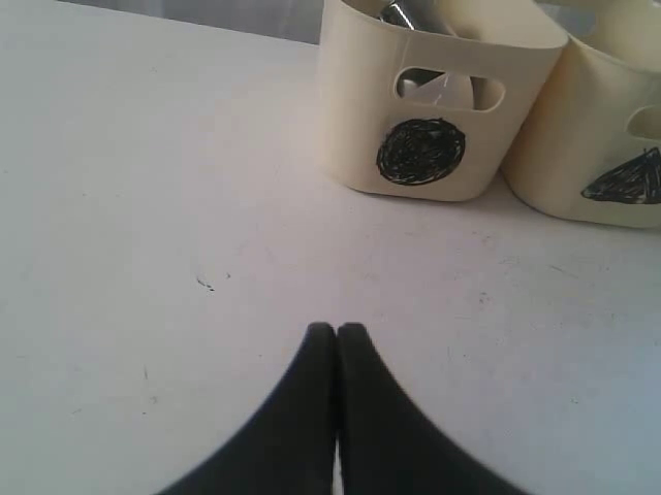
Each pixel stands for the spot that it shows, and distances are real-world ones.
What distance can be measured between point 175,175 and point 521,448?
29.8 centimetres

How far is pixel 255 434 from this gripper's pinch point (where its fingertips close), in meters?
0.048

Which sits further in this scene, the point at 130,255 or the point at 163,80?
the point at 163,80

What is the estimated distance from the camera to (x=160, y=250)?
328 millimetres

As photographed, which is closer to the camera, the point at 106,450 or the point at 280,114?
the point at 106,450

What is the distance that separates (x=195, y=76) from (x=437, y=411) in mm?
433

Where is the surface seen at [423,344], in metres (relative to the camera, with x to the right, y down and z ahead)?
(0.057, 0.072, 0.304)

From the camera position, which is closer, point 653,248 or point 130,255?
point 130,255

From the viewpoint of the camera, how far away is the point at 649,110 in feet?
1.196

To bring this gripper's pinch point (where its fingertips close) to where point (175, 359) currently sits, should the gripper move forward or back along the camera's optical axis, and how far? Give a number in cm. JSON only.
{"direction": "forward", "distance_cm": 14.5}

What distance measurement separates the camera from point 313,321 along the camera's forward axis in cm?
30.3

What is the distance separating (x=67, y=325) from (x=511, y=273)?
0.960 ft

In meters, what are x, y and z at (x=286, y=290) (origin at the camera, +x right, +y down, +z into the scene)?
(-0.027, 0.041, 0.319)

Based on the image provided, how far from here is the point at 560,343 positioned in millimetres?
325

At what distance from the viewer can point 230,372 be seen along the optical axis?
26.4cm

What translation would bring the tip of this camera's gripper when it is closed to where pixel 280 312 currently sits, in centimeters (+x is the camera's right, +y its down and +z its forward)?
(-3.1, 2.1, 18.4)

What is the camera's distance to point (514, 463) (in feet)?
0.831

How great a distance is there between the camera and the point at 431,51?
32.9 centimetres

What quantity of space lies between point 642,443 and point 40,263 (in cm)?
35.2

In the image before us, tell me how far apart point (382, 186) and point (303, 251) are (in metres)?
0.098

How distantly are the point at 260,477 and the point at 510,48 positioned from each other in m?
0.331

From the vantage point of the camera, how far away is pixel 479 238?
40.4cm

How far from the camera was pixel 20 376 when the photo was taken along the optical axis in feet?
0.797

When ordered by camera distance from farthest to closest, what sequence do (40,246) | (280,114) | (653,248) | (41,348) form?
(280,114)
(653,248)
(40,246)
(41,348)

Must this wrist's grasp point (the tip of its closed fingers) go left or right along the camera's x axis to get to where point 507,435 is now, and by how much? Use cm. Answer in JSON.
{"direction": "right", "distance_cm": 9.0}

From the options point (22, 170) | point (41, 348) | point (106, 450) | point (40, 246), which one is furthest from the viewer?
point (22, 170)

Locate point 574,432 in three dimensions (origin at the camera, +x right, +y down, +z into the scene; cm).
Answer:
(13.1, 11.1, 27.4)
